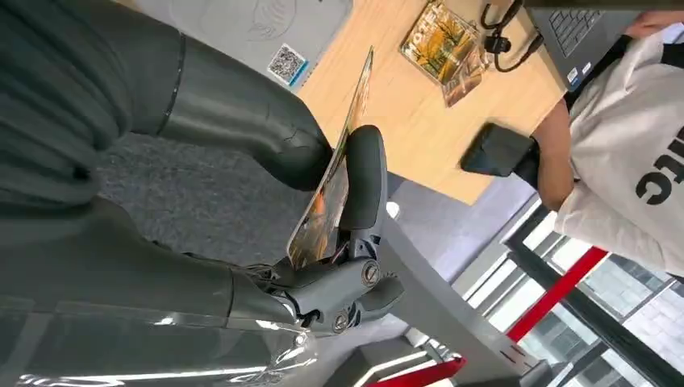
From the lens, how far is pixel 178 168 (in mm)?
1087

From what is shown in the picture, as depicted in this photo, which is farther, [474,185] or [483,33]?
[474,185]

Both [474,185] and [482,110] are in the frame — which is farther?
[474,185]

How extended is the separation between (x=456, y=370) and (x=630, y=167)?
770 millimetres

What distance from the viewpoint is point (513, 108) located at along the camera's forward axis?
0.505 metres

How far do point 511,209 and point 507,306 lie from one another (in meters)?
0.988

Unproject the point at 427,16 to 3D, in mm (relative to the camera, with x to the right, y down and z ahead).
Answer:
(76, -161, 312)

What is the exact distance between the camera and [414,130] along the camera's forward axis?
1.342ft

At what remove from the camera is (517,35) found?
40.2 centimetres

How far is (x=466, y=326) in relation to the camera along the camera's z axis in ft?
3.612

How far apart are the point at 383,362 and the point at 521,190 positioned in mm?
1990

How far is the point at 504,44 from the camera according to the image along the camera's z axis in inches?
14.50

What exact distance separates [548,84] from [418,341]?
3576mm

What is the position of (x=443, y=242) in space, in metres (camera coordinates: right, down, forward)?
(0.806, 0.373, 2.801)

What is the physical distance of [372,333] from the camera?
10.436ft

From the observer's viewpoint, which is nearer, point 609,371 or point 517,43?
point 517,43

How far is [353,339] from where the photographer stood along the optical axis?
300.9 cm

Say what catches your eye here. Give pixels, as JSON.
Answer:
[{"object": "card", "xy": [332, 181]}]
